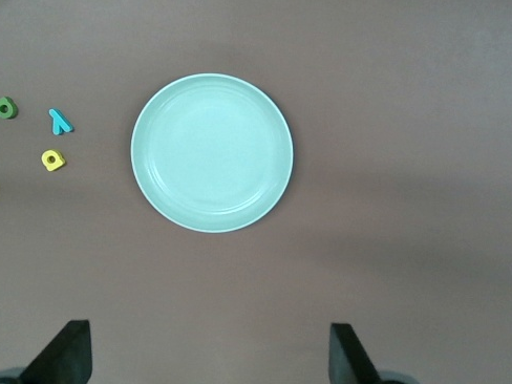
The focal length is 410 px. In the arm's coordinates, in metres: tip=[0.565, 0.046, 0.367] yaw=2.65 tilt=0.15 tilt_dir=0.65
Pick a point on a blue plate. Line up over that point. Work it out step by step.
Blue plate: at (213, 153)
Where the gripper would land: (246, 160)
Gap right in the image ≈ -0.042 m
Gap up in the image ≈ 0.009 m
Image right, in the arm's axes = (cos(yaw), sin(yaw)) = (cos(2.65), sin(2.65)) = (-0.882, 0.472)
Image up, in the arm's axes = (-sin(yaw), cos(yaw)) = (-0.472, -0.882)
Move = gap right * image right + gap up * image up = -0.042 * (-0.882, 0.472) + 0.009 * (-0.472, -0.882) = (0.033, -0.028) m
Goal = tip + move = (0.565, 0.046) + (0.033, -0.028) = (0.598, 0.018) m
Length of the move = sqrt(0.033^2 + (-0.028)^2) = 0.043 m
Lined up before the move (within 0.02 m)? 0.043 >= 0.02, so no
